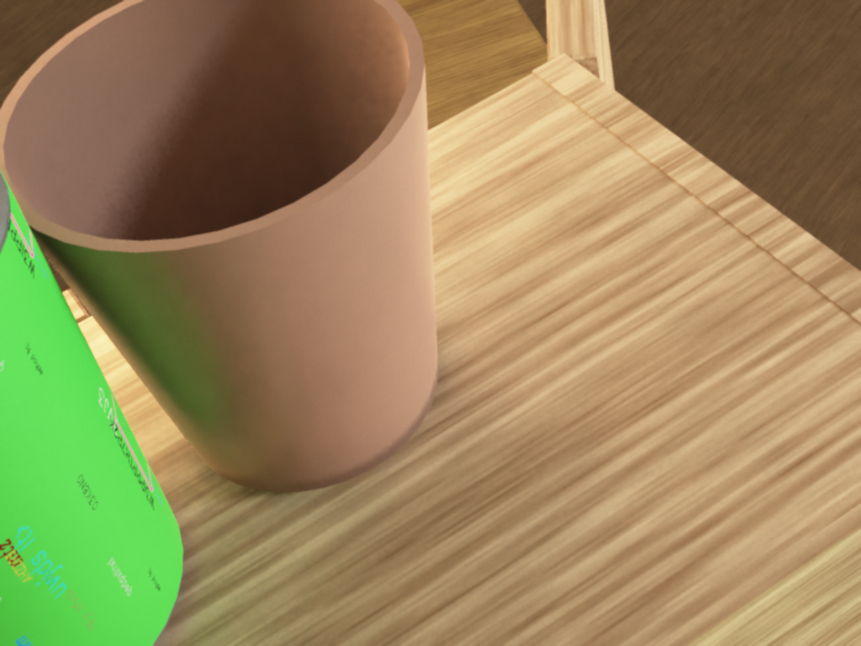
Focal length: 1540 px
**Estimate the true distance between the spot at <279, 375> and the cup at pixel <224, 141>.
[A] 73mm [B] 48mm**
A

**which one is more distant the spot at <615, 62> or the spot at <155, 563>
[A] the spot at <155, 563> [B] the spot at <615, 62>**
B

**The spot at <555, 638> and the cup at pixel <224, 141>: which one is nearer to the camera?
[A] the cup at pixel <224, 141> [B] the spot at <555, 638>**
B

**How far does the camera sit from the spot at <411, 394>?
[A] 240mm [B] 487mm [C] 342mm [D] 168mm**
C

